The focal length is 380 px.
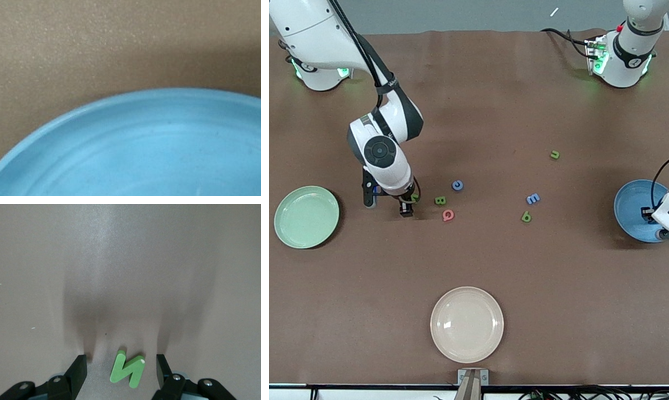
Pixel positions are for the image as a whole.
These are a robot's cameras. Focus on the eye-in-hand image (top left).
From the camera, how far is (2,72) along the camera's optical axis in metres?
0.170

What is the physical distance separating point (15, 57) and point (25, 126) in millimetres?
31

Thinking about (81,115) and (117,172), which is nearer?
(81,115)

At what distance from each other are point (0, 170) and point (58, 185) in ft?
0.091

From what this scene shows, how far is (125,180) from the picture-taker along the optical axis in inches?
6.34

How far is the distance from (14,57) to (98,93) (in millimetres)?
40

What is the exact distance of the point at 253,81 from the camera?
0.153m

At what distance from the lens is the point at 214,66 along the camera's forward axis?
0.508 feet

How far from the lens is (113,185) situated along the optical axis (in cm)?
16.2

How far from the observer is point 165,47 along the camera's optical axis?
157 mm

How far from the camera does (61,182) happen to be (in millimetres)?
163

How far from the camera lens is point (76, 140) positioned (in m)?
0.155

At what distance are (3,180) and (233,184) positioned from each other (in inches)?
3.70

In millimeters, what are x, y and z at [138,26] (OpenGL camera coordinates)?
(4, 29, -158)

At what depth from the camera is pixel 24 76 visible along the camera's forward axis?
169mm

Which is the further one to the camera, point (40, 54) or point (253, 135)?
point (40, 54)

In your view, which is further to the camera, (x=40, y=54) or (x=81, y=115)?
(x=40, y=54)

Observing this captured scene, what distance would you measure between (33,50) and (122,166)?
0.063 meters

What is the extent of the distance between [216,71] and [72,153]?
0.069 meters

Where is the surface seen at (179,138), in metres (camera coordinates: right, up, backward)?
(0.020, -0.017, -0.153)

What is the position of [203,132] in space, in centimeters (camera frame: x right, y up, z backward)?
(3.0, -1.4, -15.0)
